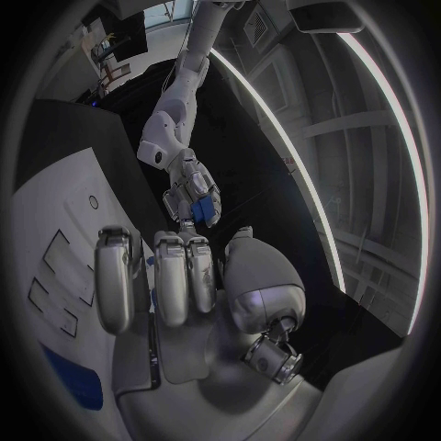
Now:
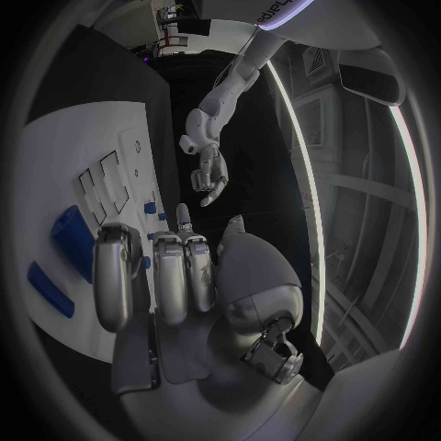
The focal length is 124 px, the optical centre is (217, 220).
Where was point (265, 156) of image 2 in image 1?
[238, 140]
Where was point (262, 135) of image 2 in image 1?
[228, 122]
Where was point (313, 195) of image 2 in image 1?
[294, 156]
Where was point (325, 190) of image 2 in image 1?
[304, 145]
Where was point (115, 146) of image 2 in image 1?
[62, 220]
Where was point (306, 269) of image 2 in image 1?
[310, 228]
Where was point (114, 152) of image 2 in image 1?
[59, 233]
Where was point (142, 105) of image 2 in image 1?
[89, 150]
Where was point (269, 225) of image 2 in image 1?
[263, 206]
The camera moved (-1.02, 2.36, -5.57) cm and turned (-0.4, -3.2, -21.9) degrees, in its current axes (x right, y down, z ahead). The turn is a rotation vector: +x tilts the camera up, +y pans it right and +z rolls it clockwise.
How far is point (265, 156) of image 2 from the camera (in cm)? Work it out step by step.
Match in image 1: (238, 140)
Lens distortion: too large to triangulate
Depth ≈ 102.5 cm
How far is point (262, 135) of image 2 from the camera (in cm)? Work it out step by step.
Match in image 1: (228, 122)
Lens distortion: too large to triangulate
Depth ≈ 103.7 cm
